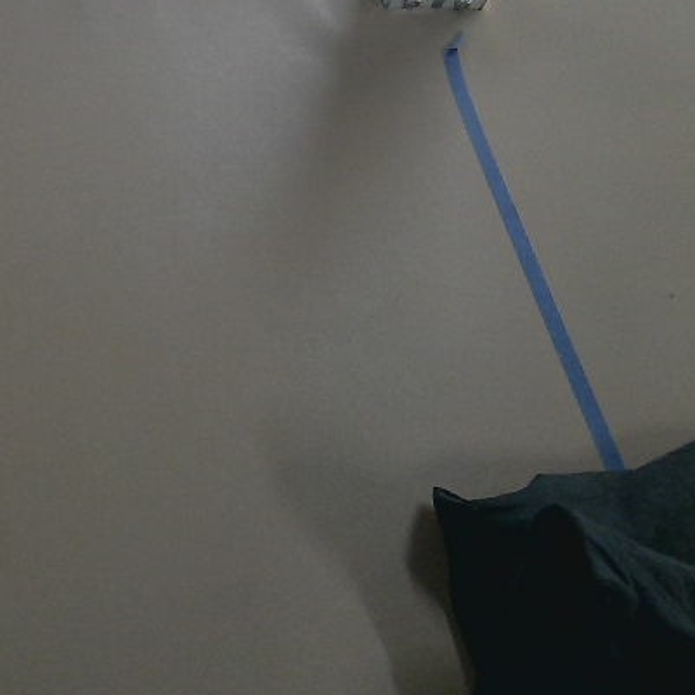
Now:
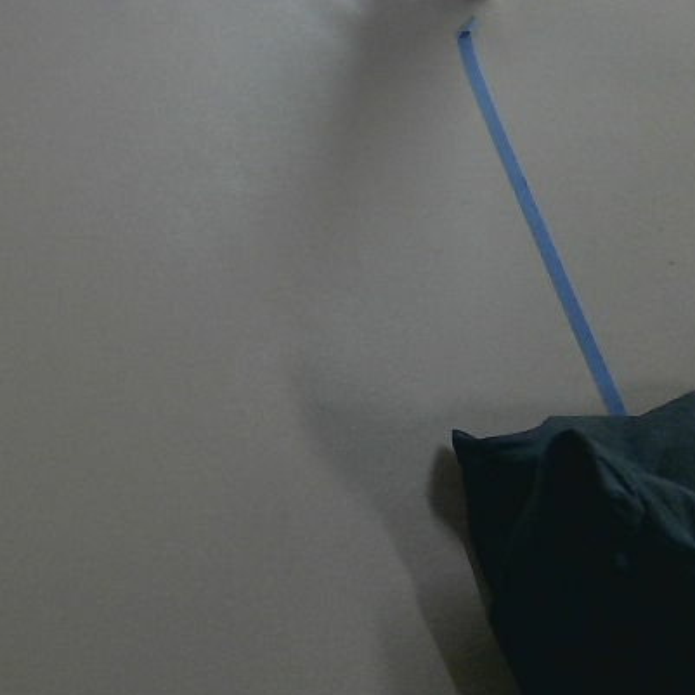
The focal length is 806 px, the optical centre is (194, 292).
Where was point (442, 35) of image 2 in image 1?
[428, 53]
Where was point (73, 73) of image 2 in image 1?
[32, 100]
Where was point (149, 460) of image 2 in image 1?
[104, 526]
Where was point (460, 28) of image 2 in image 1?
[446, 45]
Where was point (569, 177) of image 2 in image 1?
[562, 204]
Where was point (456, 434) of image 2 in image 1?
[438, 492]
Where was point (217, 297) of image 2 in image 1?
[182, 343]
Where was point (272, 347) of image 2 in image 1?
[241, 397]
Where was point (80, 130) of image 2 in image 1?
[38, 162]
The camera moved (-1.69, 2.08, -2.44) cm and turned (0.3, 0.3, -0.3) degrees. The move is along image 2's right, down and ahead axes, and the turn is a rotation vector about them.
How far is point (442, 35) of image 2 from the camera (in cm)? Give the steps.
Match in image 1: (428, 53)
Lens distortion: small
With the camera's turn undone = (428, 53) rotated by (-0.3, -0.3, 0.3) degrees = (424, 59)
Disparity in y = 59 - 35 = 24 px
Pixels from centre = 59 - 292 = -233 px
Depth = (focal length * move down - pixels from centre * move ahead) / disparity = (806 * 2.08 - (-233) * (-2.44)) / 24 = (1676.48 - 568.52) / 24 = 1107.96 / 24 = 46.2 cm
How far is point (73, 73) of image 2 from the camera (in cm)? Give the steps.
Match in image 1: (32, 100)
Lens distortion: small
With the camera's turn undone = (32, 100) rotated by (-0.3, -0.3, 0.3) degrees = (29, 103)
Disparity in x = 29 - 73 = -44 px
Pixels from centre = 29 - 194 = -165 px
Depth = (focal length * move right - pixels from centre * move ahead) / disparity = (806 * (-1.69) - (-165) * (-2.44)) / (-44) = (-1362.14 - 402.6) / (-44) = -1764.74 / (-44) = 40.1 cm
